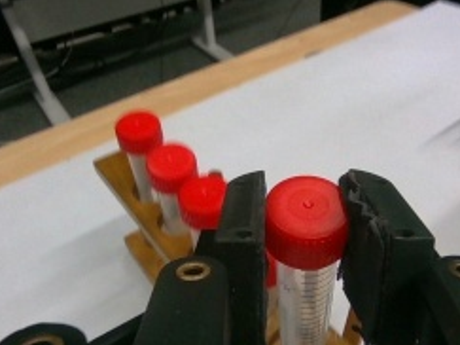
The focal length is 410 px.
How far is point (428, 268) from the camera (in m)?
0.072
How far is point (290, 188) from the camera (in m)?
0.093
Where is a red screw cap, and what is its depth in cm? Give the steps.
Pixel: (171, 160)
Endpoints: (146, 168), (195, 168)
Size in the image = 195 - 146 = 49 px
Actual size ≈ 2.0 cm
Depth = focal length · actual size / size in the image = 410 · 2.0 / 49 = 16.7 cm
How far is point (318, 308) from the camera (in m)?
0.103
